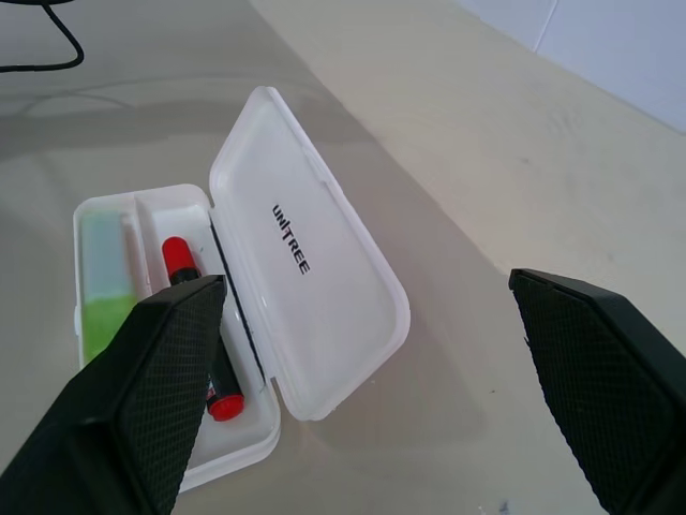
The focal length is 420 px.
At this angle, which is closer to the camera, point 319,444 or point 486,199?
point 319,444

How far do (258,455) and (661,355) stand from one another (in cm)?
18.0

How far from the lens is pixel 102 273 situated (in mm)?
250

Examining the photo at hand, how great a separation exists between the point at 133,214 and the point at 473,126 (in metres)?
0.354

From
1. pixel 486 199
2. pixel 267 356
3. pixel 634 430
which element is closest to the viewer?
pixel 634 430

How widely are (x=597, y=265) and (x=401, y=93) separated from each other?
0.931 ft

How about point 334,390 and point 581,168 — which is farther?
point 581,168

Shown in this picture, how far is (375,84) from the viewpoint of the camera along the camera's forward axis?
496 millimetres

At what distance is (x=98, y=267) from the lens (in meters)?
0.253

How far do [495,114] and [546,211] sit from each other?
167 millimetres

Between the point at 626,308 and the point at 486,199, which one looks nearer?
the point at 626,308

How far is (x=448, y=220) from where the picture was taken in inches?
13.66

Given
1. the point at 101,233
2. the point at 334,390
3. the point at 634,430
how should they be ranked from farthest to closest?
the point at 101,233
the point at 334,390
the point at 634,430

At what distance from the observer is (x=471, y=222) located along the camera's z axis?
34.8cm

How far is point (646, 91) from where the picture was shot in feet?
1.693

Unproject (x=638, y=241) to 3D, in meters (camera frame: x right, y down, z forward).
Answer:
(0.257, -0.013, 0.352)

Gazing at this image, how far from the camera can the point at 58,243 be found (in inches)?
10.96

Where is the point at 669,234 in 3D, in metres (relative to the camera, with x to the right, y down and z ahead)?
(0.292, -0.020, 0.362)

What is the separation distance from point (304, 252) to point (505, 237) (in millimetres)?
197

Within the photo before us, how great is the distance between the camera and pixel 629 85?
530mm

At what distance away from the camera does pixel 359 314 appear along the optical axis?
180 millimetres

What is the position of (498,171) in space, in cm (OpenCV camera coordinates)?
(15.8, -8.3, 40.5)

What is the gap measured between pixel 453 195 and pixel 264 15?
0.422 metres
